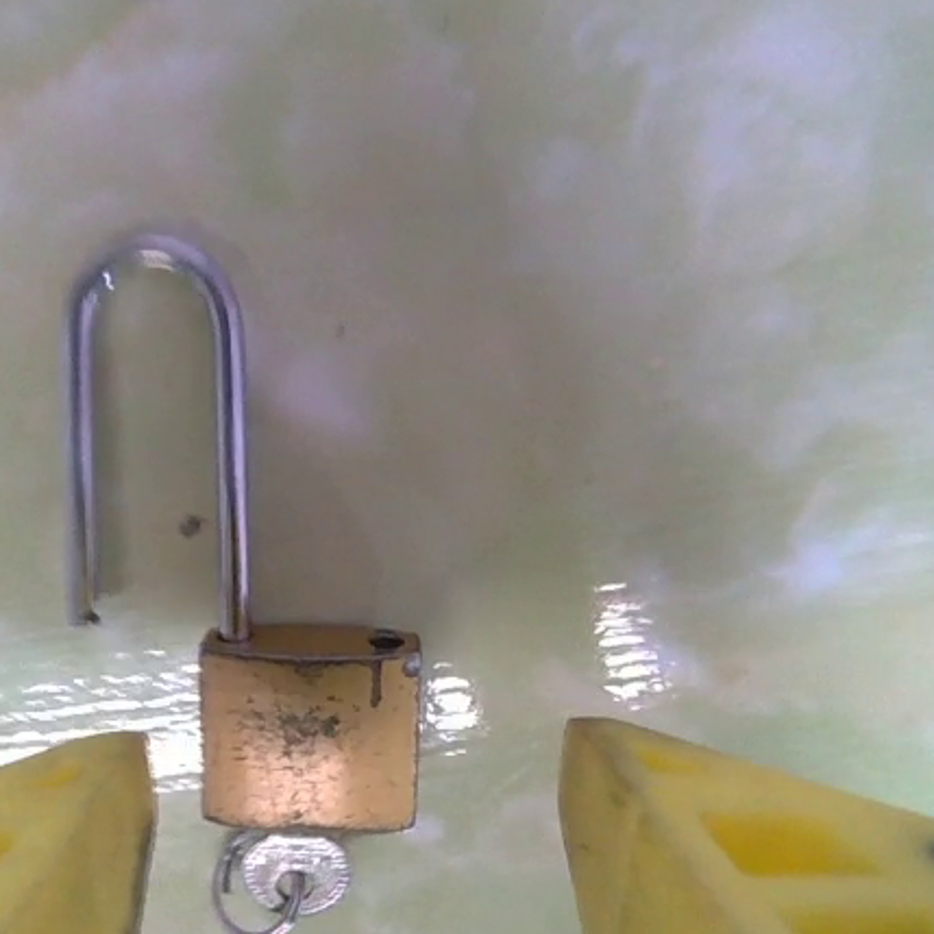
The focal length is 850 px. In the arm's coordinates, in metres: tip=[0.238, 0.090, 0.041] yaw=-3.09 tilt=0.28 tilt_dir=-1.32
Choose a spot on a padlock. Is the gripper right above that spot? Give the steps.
Padlock: at (310, 728)
Where the gripper would land: (364, 687)
Gap right in the image ≈ -0.007 m
Gap up in the image ≈ -0.006 m
Image right, in the arm's axes = (cos(yaw), sin(yaw)) = (cos(-3.09), sin(-3.09)) = (-0.999, -0.052)
Image up, in the arm's axes = (-sin(yaw), cos(yaw)) = (0.052, -0.999)
Move = gap right · image right + gap up · image up = -0.007 · (-0.999, -0.052) + (-0.006) · (0.052, -0.999) = (0.007, 0.006) m
Goal = tip + move = (0.238, 0.090) + (0.007, 0.006) = (0.245, 0.096) m
Length of the move = √(0.007² + 0.006²) = 0.009 m
Lined up (within 0.02 m)? 0.009 < 0.02, so yes
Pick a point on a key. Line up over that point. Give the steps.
Key: at (299, 867)
Where the gripper would land: (364, 687)
Gap right in the image ≈ -0.011 m
Gap up in the image ≈ -0.032 m
Image right, in the arm's axes = (cos(yaw), sin(yaw)) = (cos(-3.09), sin(-3.09)) = (-0.999, -0.052)
Image up, in the arm's axes = (-sin(yaw), cos(yaw)) = (0.052, -0.999)
Move = gap right · image right + gap up · image up = -0.011 · (-0.999, -0.052) + (-0.032) · (0.052, -0.999) = (0.009, 0.033) m
Goal = tip + move = (0.238, 0.090) + (0.009, 0.033) = (0.247, 0.123) m
Length of the move = √(0.009² + 0.033²) = 0.034 m
Lined up before the move (within 0.02 m)? 0.034 ≥ 0.02, so no
